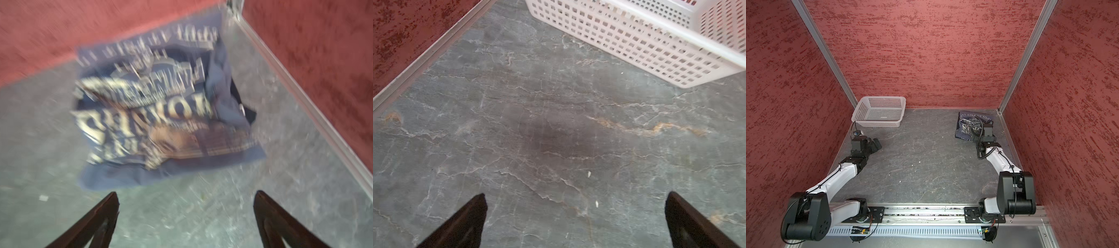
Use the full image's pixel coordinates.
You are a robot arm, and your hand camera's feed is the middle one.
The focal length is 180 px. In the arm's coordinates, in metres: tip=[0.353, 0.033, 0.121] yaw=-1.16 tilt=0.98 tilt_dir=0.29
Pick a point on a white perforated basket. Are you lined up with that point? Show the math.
White perforated basket: at (626, 32)
Spot straight below the gripper: (555, 206)
Error right in the image ≈ 0.075 m
Error up in the image ≈ 0.178 m
Image right, in the arm's axes = (cos(yaw), sin(yaw)) = (cos(-1.16), sin(-1.16)) = (0.399, -0.917)
Image up, in the arm's axes = (-sin(yaw), cos(yaw)) = (0.917, 0.399)
Move = error right × image right + error up × image up = 0.075 × (0.399, -0.917) + 0.178 × (0.917, 0.399) = (0.193, 0.002) m
New position = tip + move = (0.353, 0.033) + (0.193, 0.002) = (0.546, 0.035) m
Length of the move = √(0.193² + 0.002²) = 0.193 m
Lined up (within 0.02 m)? 0.193 ≥ 0.02, so no
